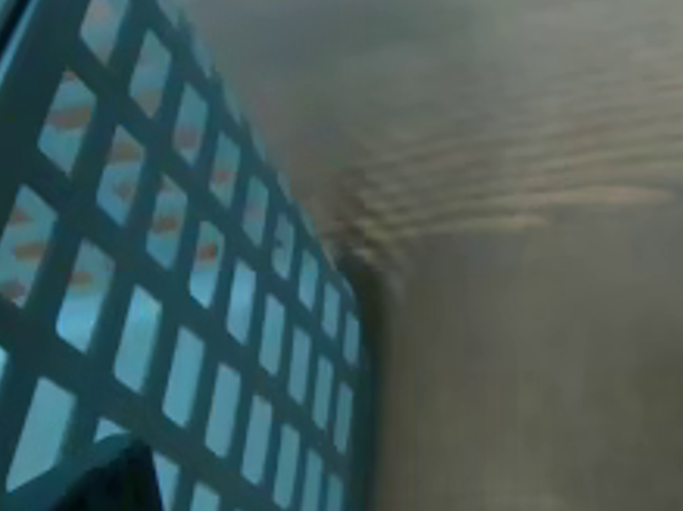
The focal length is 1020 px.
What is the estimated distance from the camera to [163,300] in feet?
0.975

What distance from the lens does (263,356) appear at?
0.355 metres

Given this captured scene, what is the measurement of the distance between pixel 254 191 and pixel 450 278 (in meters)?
0.150

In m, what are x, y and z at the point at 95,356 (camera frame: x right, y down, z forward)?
(-0.056, 0.023, 0.265)

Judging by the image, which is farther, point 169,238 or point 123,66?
point 169,238

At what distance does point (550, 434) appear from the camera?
42.4 cm

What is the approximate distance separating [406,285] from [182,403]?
8.31 inches

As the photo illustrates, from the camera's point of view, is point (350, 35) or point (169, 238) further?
point (350, 35)

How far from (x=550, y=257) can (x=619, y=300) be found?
4.3cm

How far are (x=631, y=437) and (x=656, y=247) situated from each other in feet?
0.290

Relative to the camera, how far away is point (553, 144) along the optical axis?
1.644 feet

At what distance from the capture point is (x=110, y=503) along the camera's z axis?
9.7cm

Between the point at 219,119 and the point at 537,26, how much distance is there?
263mm

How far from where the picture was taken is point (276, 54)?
0.638 meters

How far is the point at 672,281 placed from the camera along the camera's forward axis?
0.430 meters

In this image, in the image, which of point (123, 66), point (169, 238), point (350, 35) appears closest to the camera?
point (123, 66)

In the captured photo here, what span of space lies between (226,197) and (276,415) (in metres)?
0.075

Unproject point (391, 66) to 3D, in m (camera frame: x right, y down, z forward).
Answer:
(0.029, -0.108, 0.585)

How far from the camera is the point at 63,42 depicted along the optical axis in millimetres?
253

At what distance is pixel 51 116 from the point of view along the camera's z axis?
27.2 cm

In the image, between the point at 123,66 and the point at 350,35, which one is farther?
the point at 350,35

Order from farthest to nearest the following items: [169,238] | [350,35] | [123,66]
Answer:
1. [350,35]
2. [169,238]
3. [123,66]

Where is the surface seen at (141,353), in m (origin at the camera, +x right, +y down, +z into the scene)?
(-0.050, 0.025, 0.288)
